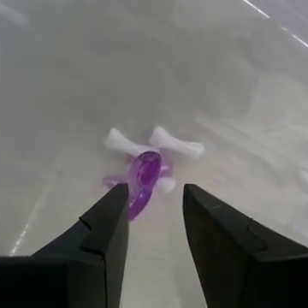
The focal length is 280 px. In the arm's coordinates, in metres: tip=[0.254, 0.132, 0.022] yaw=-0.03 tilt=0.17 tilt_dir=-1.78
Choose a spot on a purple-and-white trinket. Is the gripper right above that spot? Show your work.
Purple-and-white trinket: at (146, 166)
Where the gripper would land: (161, 166)
Offset right in the image ≈ -0.007 m
Offset up in the image ≈ 0.000 m
Image right, in the arm's axes = (cos(yaw), sin(yaw)) = (cos(-0.03), sin(-0.03)) = (1.000, -0.030)
Image up, in the arm's axes = (-sin(yaw), cos(yaw)) = (0.030, 1.000)
Move = offset right × image right + offset up × image up = -0.007 × (1.000, -0.030) + 0.000 × (0.030, 1.000) = (-0.007, 0.000) m
New position = tip + move = (0.254, 0.132) + (-0.007, 0.000) = (0.247, 0.132) m
Distance to move = √((-0.007)² + 0.000²) = 0.007 m
Lined up (within 0.02 m)? 0.007 < 0.02, so yes
